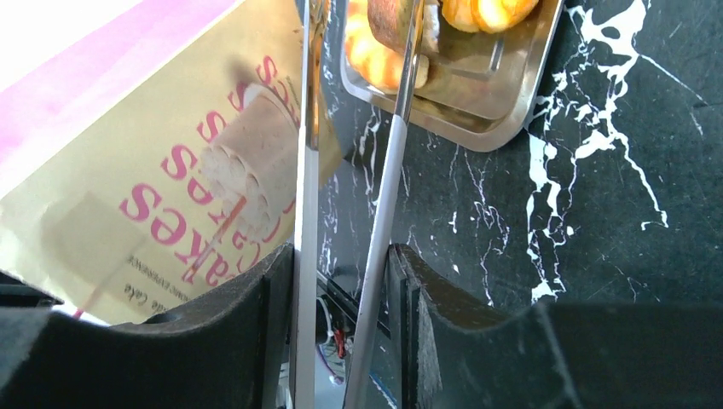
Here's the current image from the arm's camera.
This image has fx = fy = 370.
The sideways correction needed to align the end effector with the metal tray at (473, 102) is 0.084 meters to the right.
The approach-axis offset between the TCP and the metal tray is 0.126 meters.
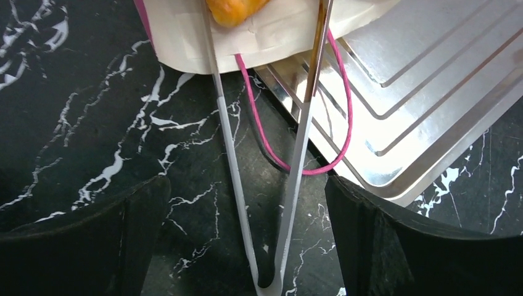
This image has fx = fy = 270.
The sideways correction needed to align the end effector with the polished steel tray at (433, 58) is 0.173 meters to the right.
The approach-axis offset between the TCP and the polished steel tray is 0.142 meters.
